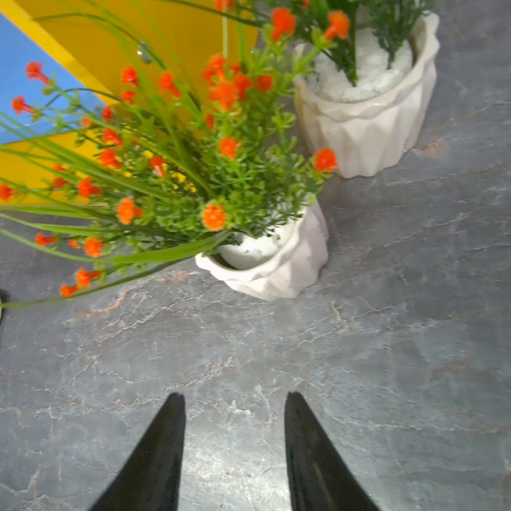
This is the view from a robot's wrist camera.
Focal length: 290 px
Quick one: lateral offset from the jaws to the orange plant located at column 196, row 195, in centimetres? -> 1.7 centimetres to the left
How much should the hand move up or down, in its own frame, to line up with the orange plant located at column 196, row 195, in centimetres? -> 5.0 centimetres up
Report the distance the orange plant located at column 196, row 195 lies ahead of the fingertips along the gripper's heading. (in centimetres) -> About 6.3 centimetres
